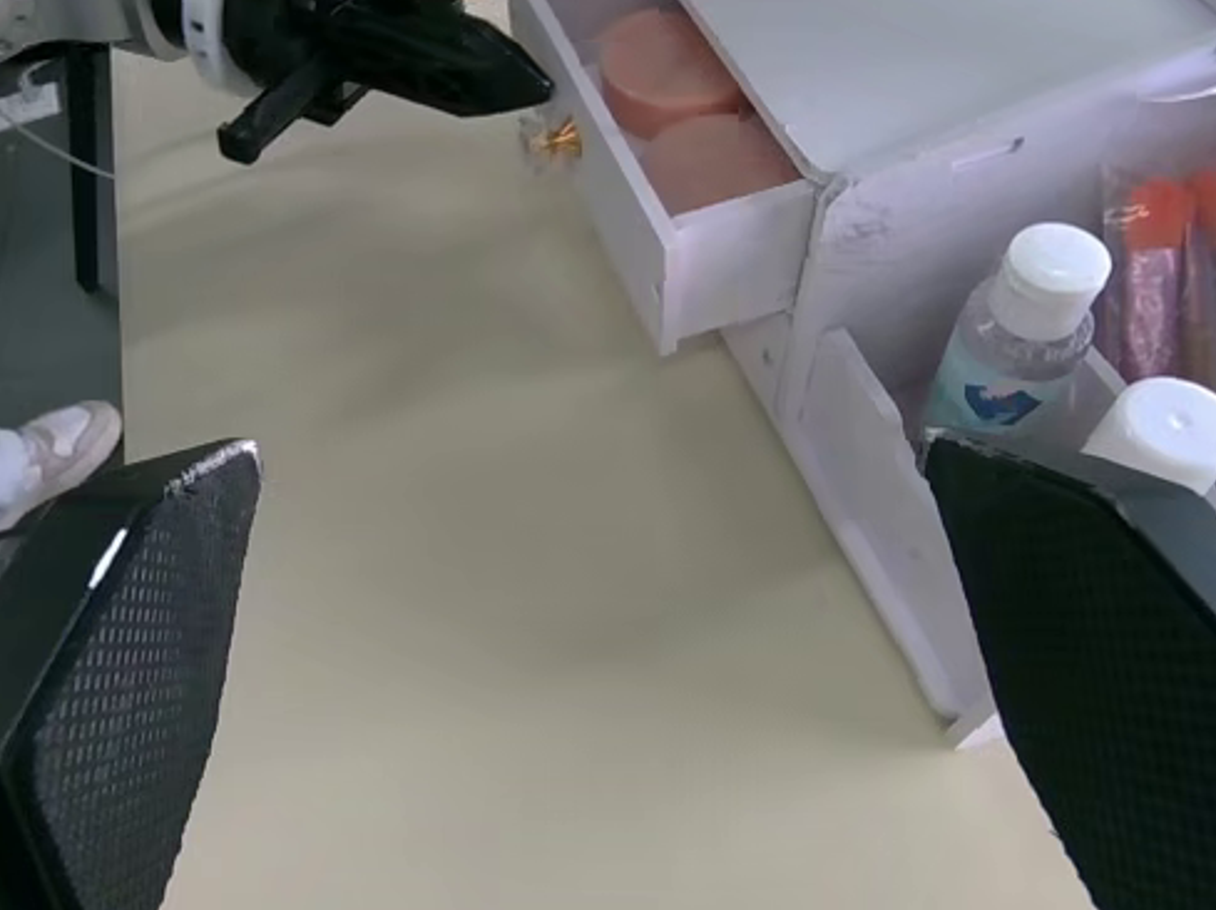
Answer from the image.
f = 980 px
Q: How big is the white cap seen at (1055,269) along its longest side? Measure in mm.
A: Approx. 32mm
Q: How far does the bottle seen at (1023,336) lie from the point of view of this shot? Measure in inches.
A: Approx. 10.0in
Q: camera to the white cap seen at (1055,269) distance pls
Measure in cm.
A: Approx. 24.5cm
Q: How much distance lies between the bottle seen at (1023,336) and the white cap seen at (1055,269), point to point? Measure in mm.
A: Approx. 19mm
